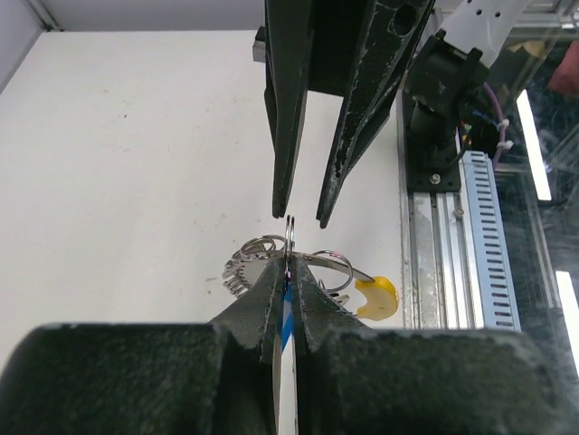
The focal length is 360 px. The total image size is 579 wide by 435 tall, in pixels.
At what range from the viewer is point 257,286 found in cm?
10.7

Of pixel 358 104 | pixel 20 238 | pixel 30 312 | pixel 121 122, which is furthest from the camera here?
pixel 121 122

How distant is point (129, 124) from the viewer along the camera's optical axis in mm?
577

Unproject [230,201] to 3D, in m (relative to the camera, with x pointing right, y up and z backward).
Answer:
(-0.083, 0.027, -0.493)

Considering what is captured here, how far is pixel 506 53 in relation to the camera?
605 mm

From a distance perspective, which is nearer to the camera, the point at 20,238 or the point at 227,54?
the point at 20,238

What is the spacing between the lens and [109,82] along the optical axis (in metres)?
0.63

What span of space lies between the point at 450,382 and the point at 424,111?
0.48 m

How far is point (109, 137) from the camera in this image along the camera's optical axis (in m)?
0.57

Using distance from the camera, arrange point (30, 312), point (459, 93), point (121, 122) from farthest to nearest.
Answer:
point (121, 122) → point (30, 312) → point (459, 93)

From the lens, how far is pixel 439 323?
0.40 metres

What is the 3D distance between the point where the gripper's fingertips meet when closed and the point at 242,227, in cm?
33.0

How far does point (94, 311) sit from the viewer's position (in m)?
0.43

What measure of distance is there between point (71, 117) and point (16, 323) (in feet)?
1.13

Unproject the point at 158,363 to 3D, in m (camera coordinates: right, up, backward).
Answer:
(-0.012, -0.013, -0.032)

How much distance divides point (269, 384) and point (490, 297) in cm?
43.0

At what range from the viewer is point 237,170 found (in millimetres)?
516

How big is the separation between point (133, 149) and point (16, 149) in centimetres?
20.2

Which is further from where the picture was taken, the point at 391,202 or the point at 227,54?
the point at 227,54

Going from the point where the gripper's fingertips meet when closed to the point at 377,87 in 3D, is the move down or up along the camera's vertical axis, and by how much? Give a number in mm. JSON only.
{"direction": "up", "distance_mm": 67}

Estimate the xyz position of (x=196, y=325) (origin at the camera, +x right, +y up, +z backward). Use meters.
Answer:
(-0.009, -0.010, -0.035)

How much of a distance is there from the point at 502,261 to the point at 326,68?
36.9cm

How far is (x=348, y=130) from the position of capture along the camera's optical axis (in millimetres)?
134

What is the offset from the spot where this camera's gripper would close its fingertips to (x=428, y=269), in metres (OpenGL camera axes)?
(0.168, -0.041, -0.279)

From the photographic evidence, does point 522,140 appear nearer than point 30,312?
No

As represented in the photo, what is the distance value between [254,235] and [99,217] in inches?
8.88

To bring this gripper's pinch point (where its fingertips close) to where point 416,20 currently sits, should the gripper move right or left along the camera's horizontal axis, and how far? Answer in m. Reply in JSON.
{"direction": "right", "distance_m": 0.044}
